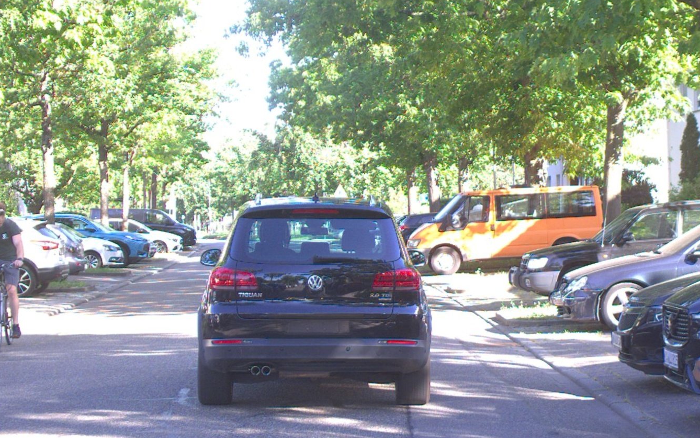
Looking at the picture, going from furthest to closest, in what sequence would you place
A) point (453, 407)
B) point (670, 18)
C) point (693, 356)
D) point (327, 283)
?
point (670, 18) → point (453, 407) → point (327, 283) → point (693, 356)

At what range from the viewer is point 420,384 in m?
13.6

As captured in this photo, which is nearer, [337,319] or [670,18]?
[337,319]

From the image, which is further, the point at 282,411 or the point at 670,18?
the point at 670,18

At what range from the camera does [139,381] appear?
54.2ft

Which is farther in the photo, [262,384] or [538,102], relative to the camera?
[538,102]

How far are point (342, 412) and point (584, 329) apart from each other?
9.48m

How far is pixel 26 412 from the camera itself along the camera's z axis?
14.2 meters

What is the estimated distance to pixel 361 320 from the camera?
13.1 metres

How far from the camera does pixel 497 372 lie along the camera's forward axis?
1725 cm

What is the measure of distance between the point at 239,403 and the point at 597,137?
105ft

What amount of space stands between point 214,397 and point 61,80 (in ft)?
117

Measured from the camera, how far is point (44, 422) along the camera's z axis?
13504mm

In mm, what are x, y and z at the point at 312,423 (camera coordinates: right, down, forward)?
(-274, 1483, 13089)

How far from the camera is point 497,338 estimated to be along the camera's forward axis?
871 inches

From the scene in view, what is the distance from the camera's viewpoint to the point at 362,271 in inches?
520

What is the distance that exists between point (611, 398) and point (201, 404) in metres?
3.50

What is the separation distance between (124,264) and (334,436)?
36150mm

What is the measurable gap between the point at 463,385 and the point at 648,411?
2449 millimetres

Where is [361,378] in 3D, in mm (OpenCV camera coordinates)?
(85, 1189, 13439)

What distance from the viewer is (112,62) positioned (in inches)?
1740

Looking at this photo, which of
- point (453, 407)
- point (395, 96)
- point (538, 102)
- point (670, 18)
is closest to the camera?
point (453, 407)

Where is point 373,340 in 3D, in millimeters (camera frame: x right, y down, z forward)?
(173, 884, 13088)
